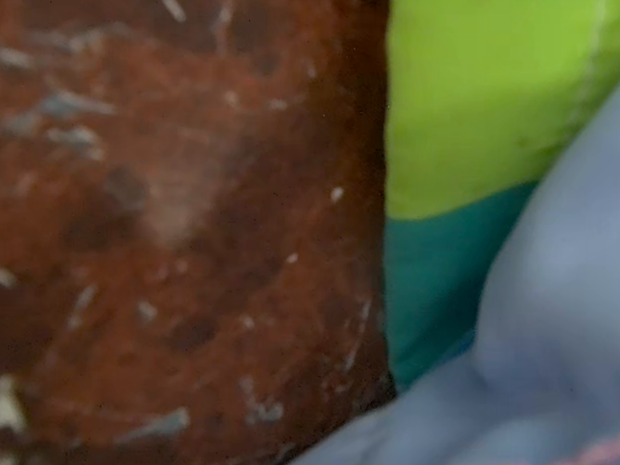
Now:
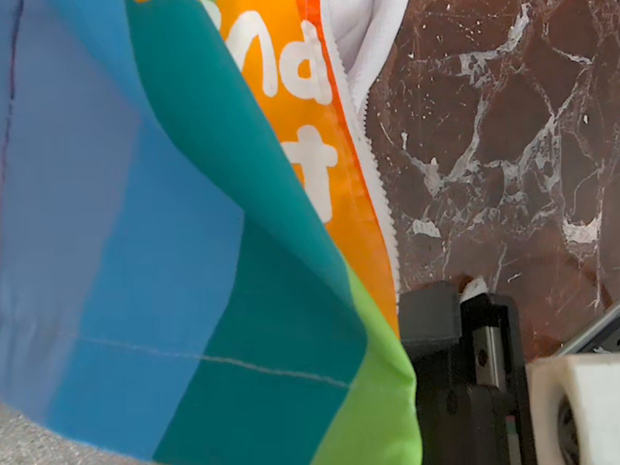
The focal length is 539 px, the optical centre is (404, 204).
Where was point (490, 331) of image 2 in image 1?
moved
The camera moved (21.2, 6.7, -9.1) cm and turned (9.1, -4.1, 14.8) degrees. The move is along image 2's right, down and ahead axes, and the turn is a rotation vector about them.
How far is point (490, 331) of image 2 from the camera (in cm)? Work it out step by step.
Same point in image 1: it moved, so can't triangulate
Depth ≈ 19.8 cm
